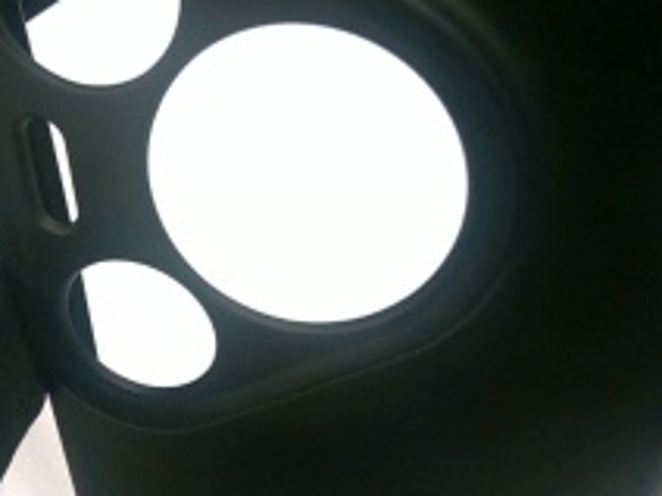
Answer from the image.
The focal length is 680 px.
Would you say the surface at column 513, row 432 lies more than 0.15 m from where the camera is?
no
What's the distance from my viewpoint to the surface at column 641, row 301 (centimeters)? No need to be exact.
Approximately 7 cm.
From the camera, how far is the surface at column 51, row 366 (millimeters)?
The camera is 84 mm from the surface at column 51, row 366.
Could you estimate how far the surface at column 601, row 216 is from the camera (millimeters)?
Approximately 71 mm.
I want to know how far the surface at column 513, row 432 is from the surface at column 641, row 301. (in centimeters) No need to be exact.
Close to 2 cm.
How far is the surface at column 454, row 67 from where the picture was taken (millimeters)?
I'd say 66 mm.
